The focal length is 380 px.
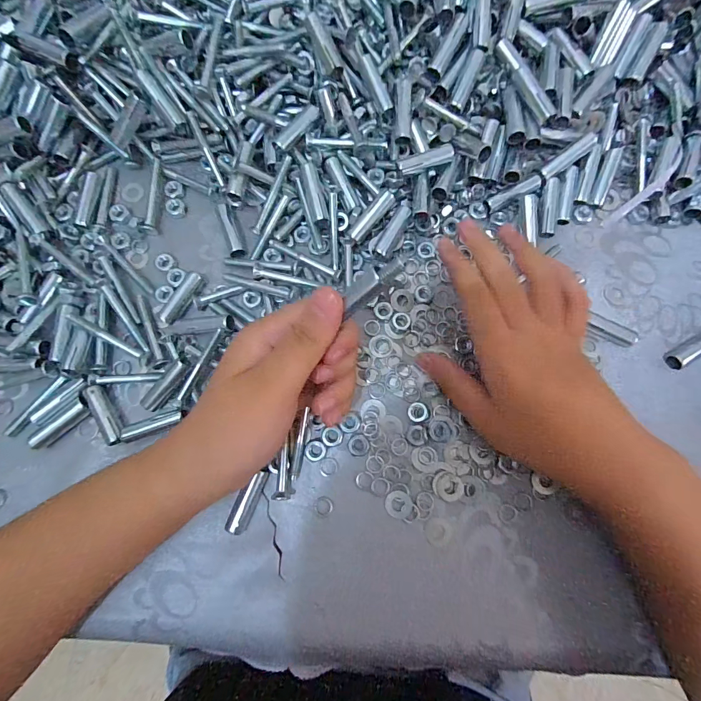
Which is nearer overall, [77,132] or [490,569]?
[490,569]

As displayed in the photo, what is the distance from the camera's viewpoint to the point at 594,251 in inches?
10.73

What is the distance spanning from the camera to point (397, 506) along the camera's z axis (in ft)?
0.760

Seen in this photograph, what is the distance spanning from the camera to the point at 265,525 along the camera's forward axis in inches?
9.13

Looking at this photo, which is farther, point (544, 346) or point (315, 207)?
point (315, 207)

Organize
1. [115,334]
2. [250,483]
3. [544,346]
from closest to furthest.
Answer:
1. [544,346]
2. [250,483]
3. [115,334]

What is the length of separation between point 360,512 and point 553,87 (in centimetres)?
30.5

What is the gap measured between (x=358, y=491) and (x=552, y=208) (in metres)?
0.236

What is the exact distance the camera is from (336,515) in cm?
23.3

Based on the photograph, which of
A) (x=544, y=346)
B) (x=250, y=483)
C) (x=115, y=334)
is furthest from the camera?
(x=115, y=334)

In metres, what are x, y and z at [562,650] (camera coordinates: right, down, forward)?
(0.126, 0.178, 0.217)

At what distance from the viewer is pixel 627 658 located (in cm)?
21.5

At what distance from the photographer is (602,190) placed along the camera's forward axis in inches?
10.56

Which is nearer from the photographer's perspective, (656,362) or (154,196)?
(656,362)

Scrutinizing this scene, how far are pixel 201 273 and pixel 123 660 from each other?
22.18 inches

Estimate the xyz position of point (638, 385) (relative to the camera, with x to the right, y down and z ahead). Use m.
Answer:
(0.194, 0.024, 0.249)

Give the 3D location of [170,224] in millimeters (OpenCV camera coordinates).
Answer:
(-131, -92, 280)

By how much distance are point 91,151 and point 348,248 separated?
0.674 feet

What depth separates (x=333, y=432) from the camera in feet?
0.790

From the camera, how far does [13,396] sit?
0.255 meters

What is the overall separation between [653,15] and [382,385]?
12.27 inches

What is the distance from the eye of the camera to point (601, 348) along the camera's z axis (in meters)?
0.252

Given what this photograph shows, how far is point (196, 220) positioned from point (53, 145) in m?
0.107
